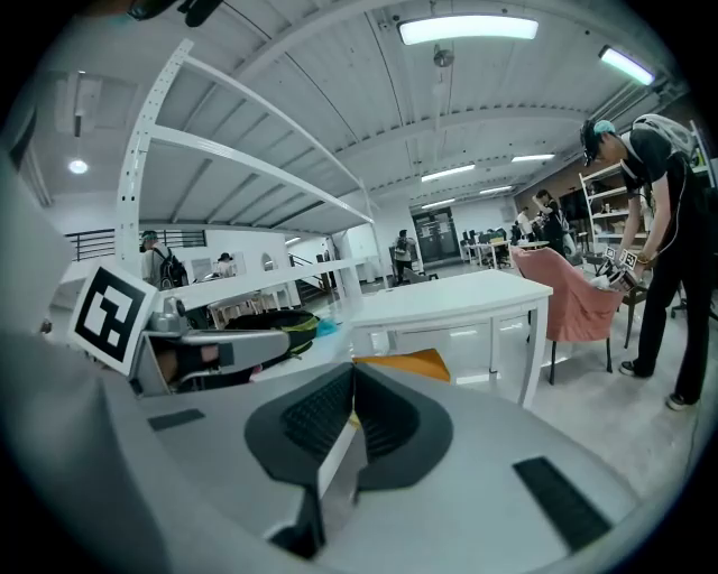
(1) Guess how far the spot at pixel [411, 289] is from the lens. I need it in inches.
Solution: 39.5 in
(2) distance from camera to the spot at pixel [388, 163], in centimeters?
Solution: 303.0 cm
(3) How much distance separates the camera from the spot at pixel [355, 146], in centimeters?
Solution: 226.3 cm
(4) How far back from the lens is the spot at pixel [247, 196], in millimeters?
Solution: 683 mm
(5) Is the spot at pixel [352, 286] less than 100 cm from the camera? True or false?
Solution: false
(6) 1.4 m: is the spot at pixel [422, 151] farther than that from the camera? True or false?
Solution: true
